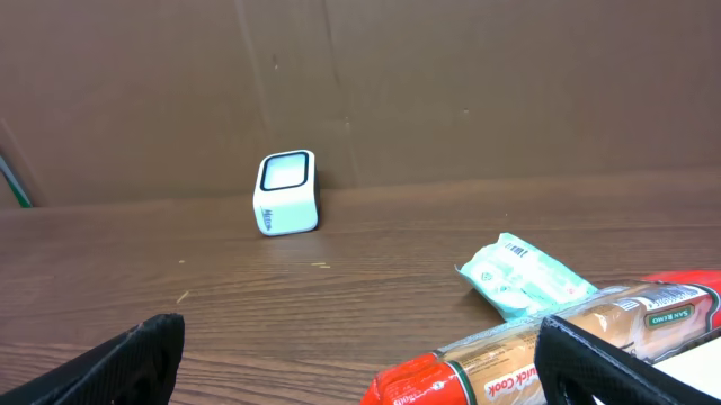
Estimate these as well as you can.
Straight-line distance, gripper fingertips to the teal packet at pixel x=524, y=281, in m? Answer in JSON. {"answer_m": 0.27}
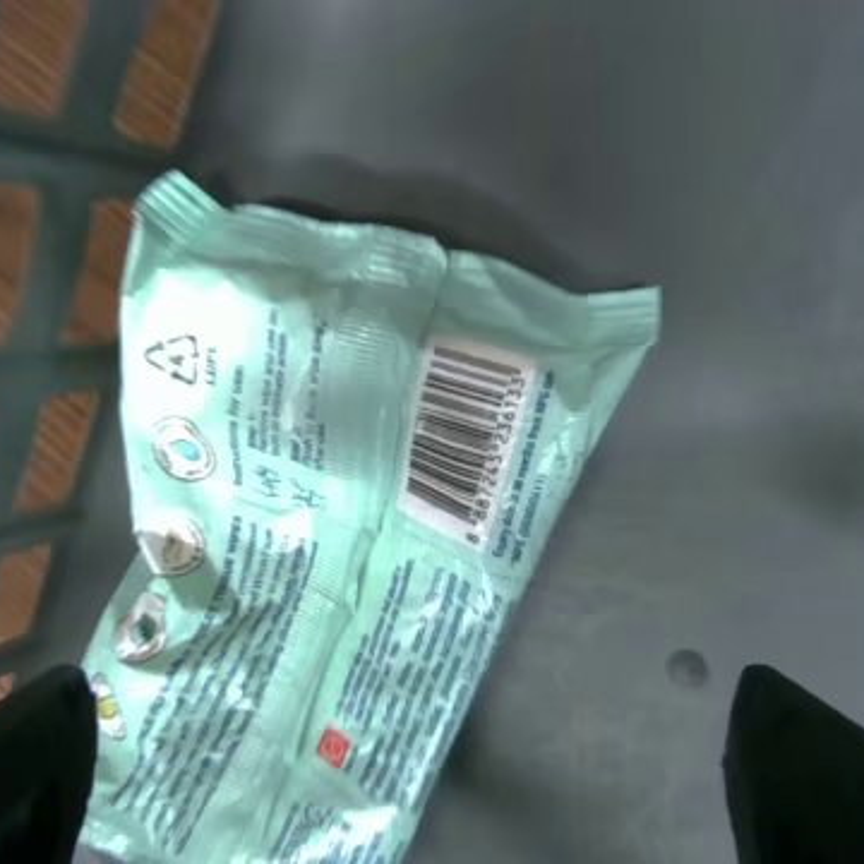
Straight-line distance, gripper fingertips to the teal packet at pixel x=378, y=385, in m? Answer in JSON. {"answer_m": 0.05}
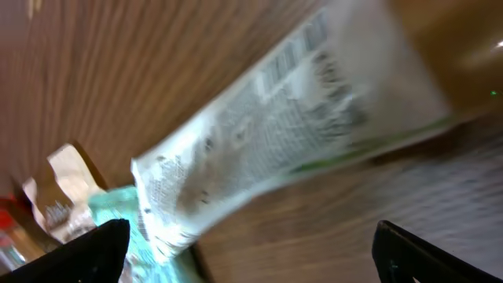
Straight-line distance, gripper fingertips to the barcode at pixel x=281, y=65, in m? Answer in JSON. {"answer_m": 0.07}
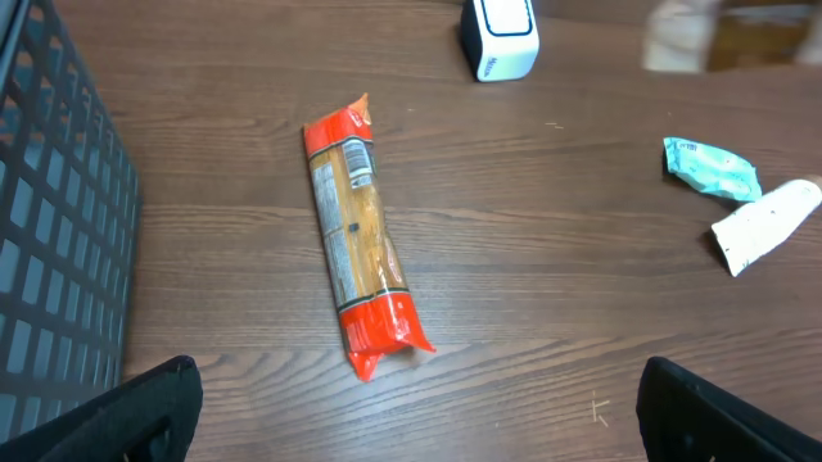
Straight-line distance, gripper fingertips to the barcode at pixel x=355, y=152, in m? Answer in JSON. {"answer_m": 0.38}
